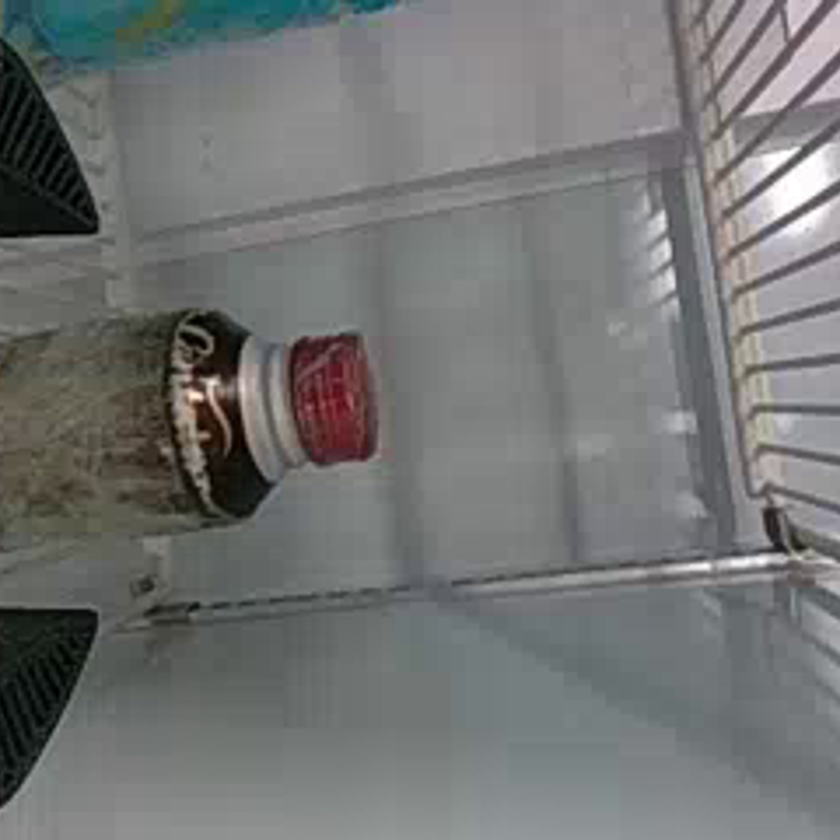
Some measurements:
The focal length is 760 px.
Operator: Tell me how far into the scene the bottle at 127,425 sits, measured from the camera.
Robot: approx. 0.202 metres
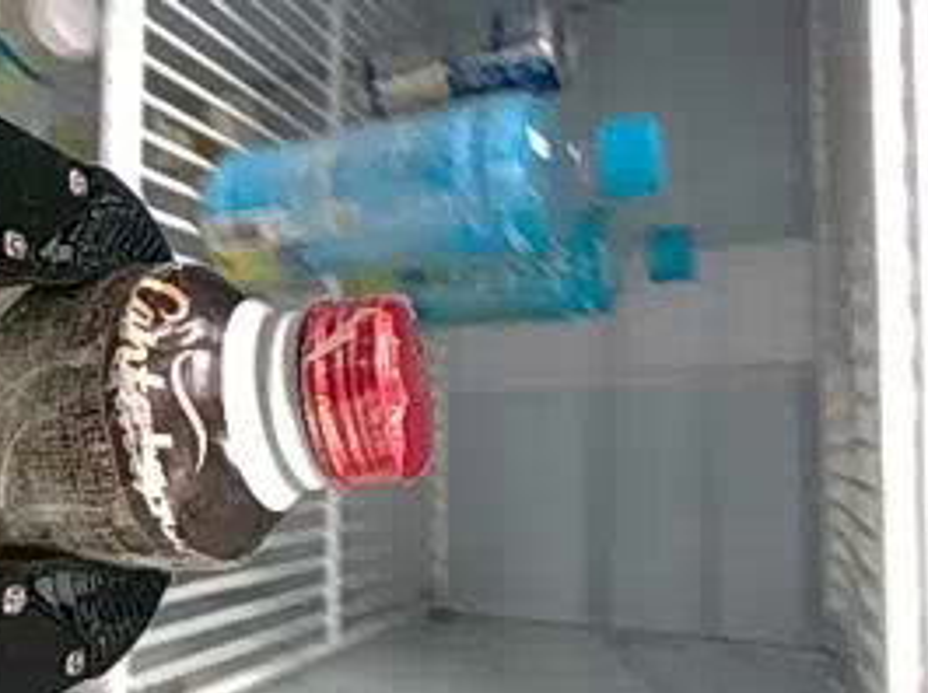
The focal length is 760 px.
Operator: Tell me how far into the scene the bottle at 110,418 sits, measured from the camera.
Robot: approx. 0.134 metres
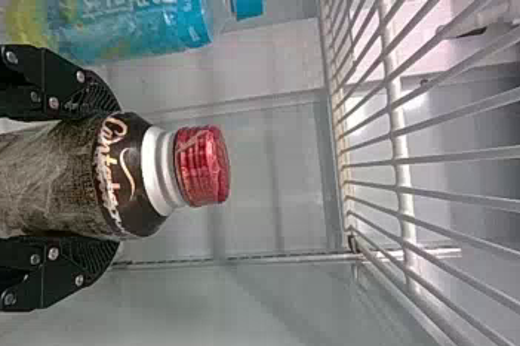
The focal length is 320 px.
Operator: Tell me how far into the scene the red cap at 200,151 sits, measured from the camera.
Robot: approx. 0.142 metres
